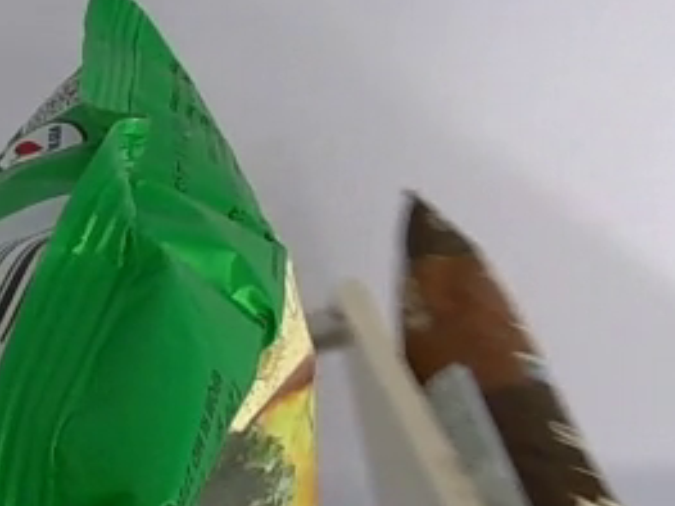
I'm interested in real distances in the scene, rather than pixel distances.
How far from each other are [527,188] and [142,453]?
665 millimetres

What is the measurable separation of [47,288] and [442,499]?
36.9 centimetres

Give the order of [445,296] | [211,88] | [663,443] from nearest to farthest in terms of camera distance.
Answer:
[445,296] → [211,88] → [663,443]

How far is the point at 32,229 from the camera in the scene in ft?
0.465

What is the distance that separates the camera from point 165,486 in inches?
4.01

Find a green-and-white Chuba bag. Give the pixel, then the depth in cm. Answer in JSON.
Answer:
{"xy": [111, 386], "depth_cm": 10.5}

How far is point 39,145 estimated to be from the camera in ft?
0.527

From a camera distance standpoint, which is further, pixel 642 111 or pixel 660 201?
pixel 660 201

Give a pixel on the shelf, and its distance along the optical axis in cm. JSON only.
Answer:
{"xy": [427, 489], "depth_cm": 47.8}

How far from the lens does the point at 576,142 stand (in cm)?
73.6

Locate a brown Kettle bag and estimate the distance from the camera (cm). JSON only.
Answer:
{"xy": [532, 489], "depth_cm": 46.4}

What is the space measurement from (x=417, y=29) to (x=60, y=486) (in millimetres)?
571

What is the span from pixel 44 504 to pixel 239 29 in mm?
532

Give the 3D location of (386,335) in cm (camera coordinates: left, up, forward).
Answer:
(-2.5, -4.5, 54.5)

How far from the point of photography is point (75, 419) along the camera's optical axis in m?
0.103

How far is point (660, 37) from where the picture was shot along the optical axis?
705 mm

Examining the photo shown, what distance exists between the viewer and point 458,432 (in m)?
0.500

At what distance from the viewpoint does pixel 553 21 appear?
0.672 metres

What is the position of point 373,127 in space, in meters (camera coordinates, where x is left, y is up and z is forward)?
(-0.020, 0.079, 0.675)

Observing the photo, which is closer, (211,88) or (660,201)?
(211,88)
